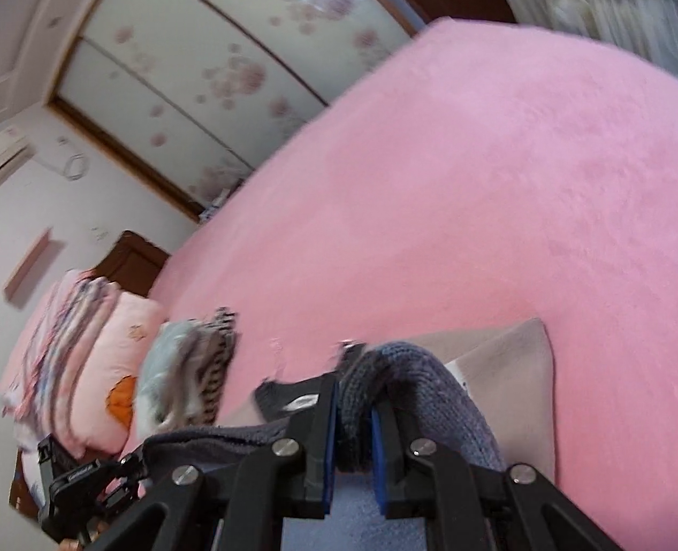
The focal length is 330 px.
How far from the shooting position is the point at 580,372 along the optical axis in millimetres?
158

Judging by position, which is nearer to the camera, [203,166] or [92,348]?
[92,348]

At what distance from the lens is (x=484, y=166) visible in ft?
1.114

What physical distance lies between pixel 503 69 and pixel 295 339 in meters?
0.554

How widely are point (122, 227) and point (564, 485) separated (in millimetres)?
2497

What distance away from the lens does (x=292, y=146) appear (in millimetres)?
1270

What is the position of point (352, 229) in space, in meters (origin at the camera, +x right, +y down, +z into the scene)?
(0.020, -0.067, 0.476)

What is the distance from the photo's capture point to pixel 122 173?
2.106m

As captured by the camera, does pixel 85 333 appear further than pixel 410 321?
Yes

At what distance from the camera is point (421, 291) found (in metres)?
0.306

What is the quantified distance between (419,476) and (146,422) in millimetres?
594

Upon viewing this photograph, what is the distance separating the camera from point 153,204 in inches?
88.40

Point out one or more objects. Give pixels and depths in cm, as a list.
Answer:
- beige shoulder (516,372): 18.8 cm
- sweater (435,387): 11.2 cm

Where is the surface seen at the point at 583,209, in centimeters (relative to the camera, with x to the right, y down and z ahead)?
(20.2, -6.0, 21.4)

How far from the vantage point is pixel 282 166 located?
3.861ft

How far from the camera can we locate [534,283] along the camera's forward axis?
0.219m

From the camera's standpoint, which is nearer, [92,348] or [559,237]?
[559,237]

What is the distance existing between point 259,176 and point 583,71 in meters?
1.360
